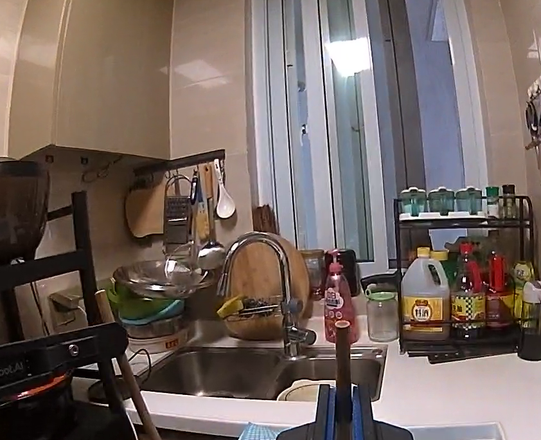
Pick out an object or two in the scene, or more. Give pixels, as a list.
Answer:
- tall window [368, 105]

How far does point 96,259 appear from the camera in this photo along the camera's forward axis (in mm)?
1303

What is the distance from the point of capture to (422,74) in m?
1.232

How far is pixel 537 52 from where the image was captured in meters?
0.795

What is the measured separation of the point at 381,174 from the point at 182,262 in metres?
0.730

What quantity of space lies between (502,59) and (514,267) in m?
0.683

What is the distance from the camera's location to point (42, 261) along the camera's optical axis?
66.9 cm

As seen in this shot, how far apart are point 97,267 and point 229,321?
0.513 metres

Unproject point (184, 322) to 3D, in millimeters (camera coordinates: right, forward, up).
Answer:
(-310, 1330, -345)

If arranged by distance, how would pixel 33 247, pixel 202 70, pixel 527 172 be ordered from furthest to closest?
pixel 202 70 > pixel 527 172 > pixel 33 247

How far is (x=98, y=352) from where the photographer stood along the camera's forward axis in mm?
180

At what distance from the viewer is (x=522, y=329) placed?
33.33 inches

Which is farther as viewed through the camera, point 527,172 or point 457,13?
point 457,13

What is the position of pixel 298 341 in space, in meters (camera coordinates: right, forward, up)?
(0.079, 1.128, -0.359)

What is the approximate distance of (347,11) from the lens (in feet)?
4.335

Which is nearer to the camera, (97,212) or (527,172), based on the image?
(527,172)

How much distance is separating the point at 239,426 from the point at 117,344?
0.622 m

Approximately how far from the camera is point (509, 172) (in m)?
1.058
